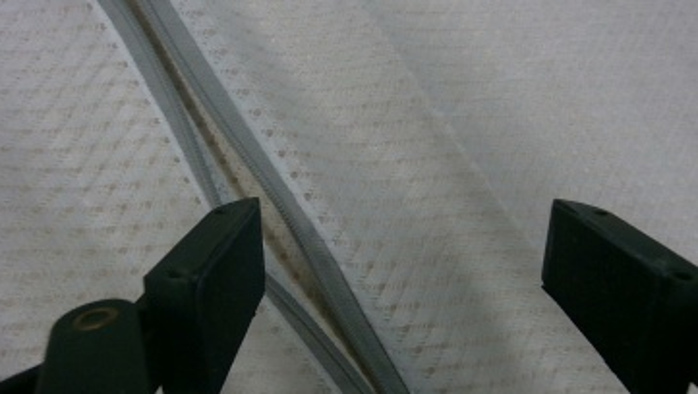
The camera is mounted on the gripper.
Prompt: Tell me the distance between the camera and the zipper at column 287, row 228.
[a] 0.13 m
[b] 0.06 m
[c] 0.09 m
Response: a

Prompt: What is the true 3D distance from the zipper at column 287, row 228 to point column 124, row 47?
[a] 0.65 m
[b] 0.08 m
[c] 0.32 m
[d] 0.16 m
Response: b

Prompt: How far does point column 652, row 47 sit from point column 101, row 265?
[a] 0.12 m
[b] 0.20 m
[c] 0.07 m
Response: b

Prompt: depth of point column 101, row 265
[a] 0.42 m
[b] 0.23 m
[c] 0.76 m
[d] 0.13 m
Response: d

